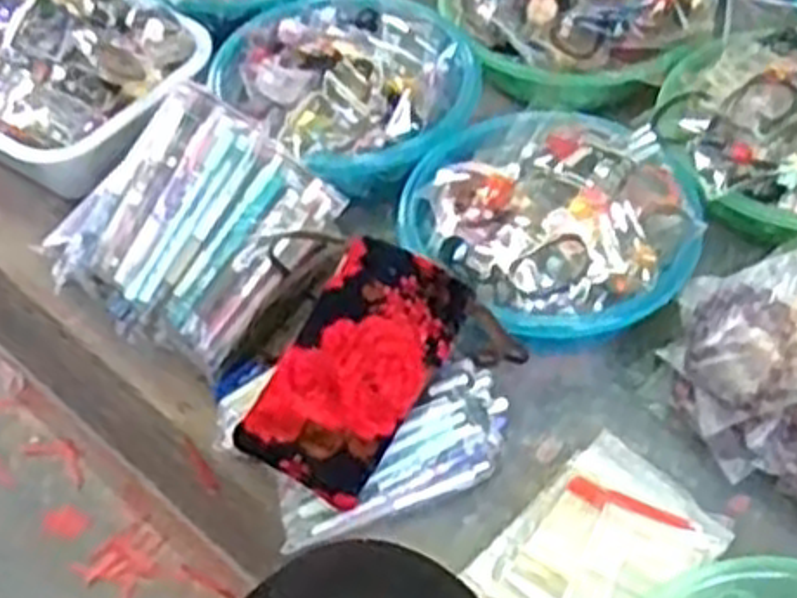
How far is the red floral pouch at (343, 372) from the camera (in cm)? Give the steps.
Edges: (410, 251), (268, 466)
True size ≈ 17.4 cm
Apparent size = √((410 - 268)² + (466 - 251)²) = 258 px
Focal length ≈ 1120 px
Distance = focal length × true size / apparent size = 1120 × 17.4 / 258 = 75.5 cm
